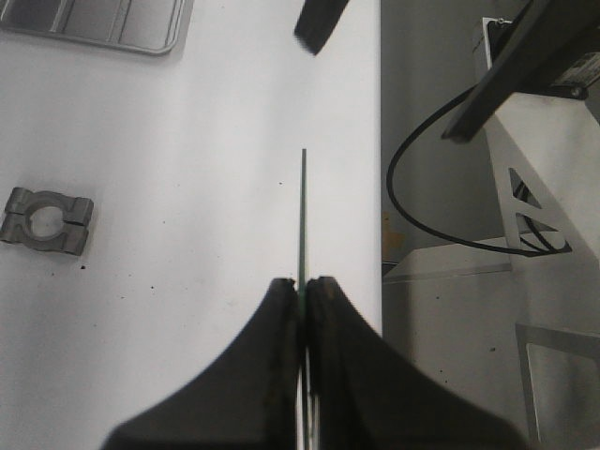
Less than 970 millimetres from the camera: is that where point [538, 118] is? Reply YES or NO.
YES.

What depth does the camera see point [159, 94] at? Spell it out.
Three hundred seventy-five millimetres.

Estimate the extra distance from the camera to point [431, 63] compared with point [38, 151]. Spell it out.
Nine hundred seven millimetres.

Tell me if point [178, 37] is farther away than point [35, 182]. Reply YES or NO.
YES.

